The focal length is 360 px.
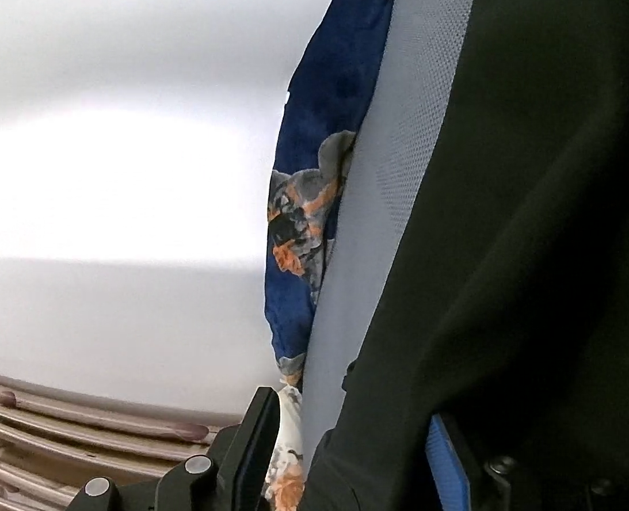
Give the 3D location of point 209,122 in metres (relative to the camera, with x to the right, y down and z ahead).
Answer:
(-0.190, -0.242, 0.591)

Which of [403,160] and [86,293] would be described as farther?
[86,293]

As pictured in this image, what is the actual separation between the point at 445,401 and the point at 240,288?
2.547ft

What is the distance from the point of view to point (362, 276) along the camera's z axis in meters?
0.419

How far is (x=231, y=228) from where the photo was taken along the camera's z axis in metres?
0.736

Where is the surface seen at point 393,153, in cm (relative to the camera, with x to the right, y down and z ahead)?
(7.9, -10.6, 34.8)

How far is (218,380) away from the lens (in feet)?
3.579

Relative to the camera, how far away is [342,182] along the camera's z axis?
57.2 cm

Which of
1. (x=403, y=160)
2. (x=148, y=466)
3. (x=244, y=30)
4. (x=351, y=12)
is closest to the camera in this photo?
(x=403, y=160)

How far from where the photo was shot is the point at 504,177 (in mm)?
128

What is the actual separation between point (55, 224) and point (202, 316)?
0.463 metres

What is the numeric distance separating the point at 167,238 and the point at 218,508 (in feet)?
2.479

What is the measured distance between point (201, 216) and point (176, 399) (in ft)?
2.637

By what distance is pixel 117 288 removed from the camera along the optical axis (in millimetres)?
821

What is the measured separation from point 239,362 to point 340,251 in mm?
629

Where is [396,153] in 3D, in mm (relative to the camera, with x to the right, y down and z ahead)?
(79, -103, 340)

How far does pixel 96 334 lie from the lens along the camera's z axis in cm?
92.7

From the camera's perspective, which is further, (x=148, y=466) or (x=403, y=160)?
(x=148, y=466)

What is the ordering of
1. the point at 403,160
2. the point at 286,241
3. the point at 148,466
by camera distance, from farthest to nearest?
the point at 148,466 → the point at 286,241 → the point at 403,160

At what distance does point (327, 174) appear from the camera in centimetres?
54.2

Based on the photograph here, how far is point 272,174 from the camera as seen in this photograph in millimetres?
608
